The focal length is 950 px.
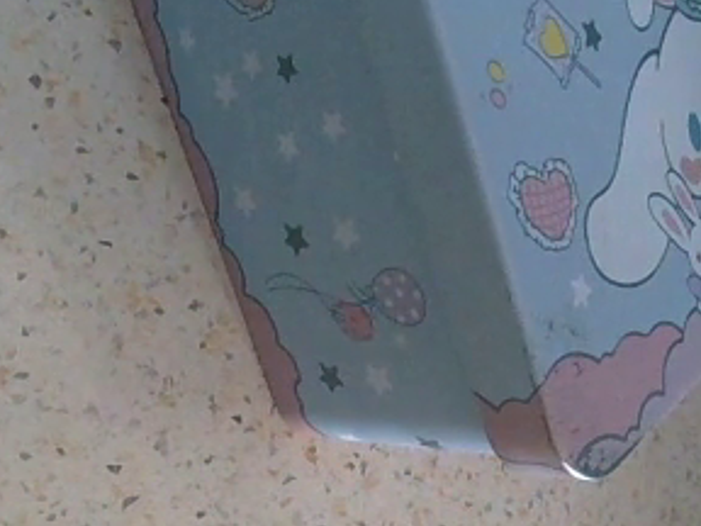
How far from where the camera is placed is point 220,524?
0.654ft

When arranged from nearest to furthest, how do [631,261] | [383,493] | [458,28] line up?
[458,28] → [631,261] → [383,493]

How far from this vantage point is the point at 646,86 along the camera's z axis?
0.184 metres

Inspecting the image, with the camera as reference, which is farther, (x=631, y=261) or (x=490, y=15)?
(x=631, y=261)

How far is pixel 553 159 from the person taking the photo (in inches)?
6.36

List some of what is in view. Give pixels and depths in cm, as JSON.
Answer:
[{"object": "tin", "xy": [512, 91], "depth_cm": 15.5}]

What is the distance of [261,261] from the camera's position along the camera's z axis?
0.638 ft

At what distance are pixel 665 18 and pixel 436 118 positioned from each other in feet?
0.227

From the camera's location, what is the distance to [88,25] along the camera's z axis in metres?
0.186

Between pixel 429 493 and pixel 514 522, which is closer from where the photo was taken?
pixel 429 493

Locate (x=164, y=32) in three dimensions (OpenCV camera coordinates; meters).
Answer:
(-0.037, -0.046, 0.189)

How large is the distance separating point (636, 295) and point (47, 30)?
0.122m

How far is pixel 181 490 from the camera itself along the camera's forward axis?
19.4 centimetres

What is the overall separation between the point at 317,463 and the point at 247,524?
2.3 centimetres

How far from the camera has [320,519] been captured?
0.718 ft

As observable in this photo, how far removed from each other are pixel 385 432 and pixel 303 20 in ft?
0.267

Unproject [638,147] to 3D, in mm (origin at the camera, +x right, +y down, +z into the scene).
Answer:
(54, -22, 181)

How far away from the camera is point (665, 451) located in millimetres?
328
